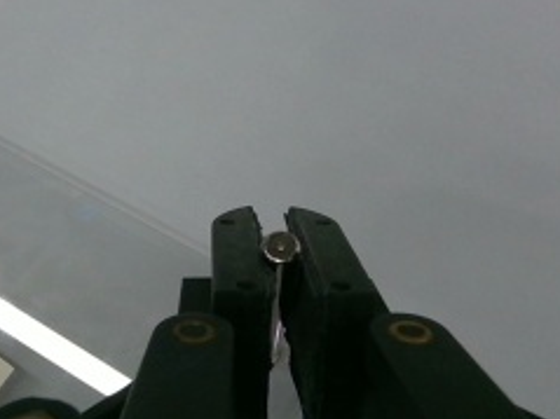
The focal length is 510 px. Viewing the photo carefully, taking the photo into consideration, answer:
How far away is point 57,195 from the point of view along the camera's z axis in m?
0.152

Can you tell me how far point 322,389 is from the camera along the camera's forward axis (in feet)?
0.260

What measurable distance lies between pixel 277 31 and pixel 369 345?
123mm

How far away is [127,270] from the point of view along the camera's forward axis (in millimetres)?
144

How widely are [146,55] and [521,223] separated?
125mm

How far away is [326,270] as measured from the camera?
0.273ft

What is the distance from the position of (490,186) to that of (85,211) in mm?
118

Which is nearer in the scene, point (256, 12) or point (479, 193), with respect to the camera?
point (479, 193)

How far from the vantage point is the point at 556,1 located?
0.168 m

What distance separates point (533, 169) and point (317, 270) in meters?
0.095

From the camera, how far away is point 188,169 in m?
0.154

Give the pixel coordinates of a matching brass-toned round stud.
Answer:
(282, 246)

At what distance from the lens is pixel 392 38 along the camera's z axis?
0.165 m

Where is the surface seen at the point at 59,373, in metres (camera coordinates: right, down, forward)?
(-0.061, 0.046, 0.135)

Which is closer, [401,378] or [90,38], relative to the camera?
[401,378]

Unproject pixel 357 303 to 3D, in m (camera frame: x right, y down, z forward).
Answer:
(0.011, 0.014, 0.078)

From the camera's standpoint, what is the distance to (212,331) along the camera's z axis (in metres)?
0.070

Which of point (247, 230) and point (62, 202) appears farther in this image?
point (62, 202)
